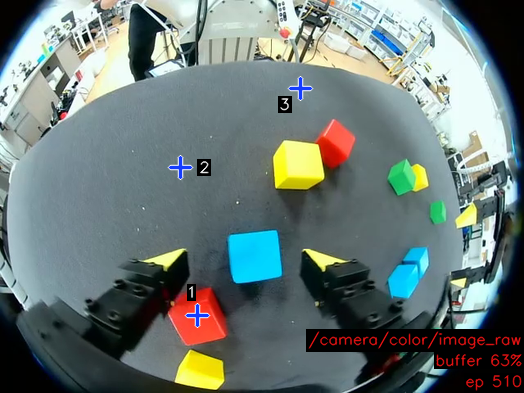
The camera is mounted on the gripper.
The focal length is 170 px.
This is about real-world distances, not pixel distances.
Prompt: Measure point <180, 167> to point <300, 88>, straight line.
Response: 172mm.

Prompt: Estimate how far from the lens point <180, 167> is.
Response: 135mm.

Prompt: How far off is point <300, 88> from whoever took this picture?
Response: 186mm.

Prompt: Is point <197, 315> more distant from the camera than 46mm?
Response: Yep.

